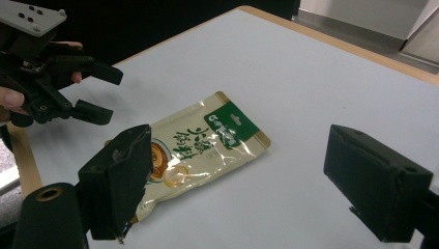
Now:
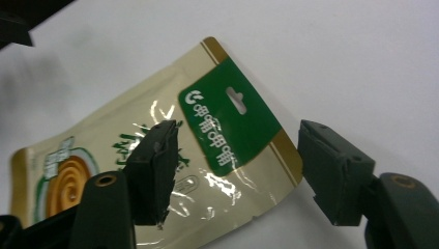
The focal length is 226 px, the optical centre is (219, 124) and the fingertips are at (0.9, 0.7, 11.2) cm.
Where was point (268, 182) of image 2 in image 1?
[252, 149]
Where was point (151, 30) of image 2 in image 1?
[182, 84]
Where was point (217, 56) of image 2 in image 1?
[224, 100]
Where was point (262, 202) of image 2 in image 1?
[250, 157]
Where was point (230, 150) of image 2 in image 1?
[234, 139]
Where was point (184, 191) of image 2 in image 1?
[213, 156]
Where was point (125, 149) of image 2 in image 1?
[181, 139]
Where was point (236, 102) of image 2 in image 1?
[235, 120]
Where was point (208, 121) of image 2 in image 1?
[222, 127]
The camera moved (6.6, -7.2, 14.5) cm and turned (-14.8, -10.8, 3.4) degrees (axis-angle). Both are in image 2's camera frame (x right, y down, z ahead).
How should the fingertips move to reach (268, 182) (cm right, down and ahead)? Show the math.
Same point in image 1: (252, 149)
Lens distortion: small
Without the rotation = (252, 149) rotated by (14.8, 10.8, -3.4) degrees = (298, 86)
Parallax in y = 86 − 182 = -96 px
Pixels from centre = 86 − 124 = -38 px
Depth = (focal length × move down − pixels from centre × move ahead) ÷ parallax = (226 × (-7.2) − (-38) × 14.5) ÷ (-96) = (-1627.2 − (-551)) ÷ (-96) = -1076.2 ÷ (-96) = 11.2 cm
Right of the camera = (x − centre x) × depth ÷ focal length = (268 − 219) × 11.2 ÷ 226 = 2.4 cm
Down from the camera = (y − centre y) × depth ÷ focal length = (182 − 124) × 11.2 ÷ 226 = 2.9 cm
Offset = (right, down, depth) − fingertips = (2.4, 2.9, 11.2) − (0.9, 0.7, 11.2) = (1.5, 2.2, 0.0) cm
Between the fingers? no
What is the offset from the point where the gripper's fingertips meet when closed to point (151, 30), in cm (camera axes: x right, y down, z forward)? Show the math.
Same point in image 1: (182, 84)
Lens distortion: small
Without the rotation = (182, 84) rotated by (14.8, 10.8, -3.4) degrees = (220, 22)
Parallax in x = 220 − 151 = 69 px
Pixels from centre = 220 − 219 = 1 px
Depth = (focal length × move right − pixels from centre × move ahead) ÷ parallax = (226 × 6.6 − 1 × 14.5) ÷ 69 = (1491.6 − 14.5) ÷ 69 = 1477.1 ÷ 69 = 21.4 cm
Right of the camera = (x − centre x) × depth ÷ focal length = (151 − 219) × 21.4 ÷ 226 = -6.4 cm
Down from the camera = (y − centre y) × depth ÷ focal length = (30 − 124) × 21.4 ÷ 226 = -8.9 cm
Offset = (right, down, depth) − fingertips = (-6.4, -8.9, 21.4) − (0.9, 0.7, 11.2) = (-7.3, -9.6, 10.2) cm
Between the fingers? no
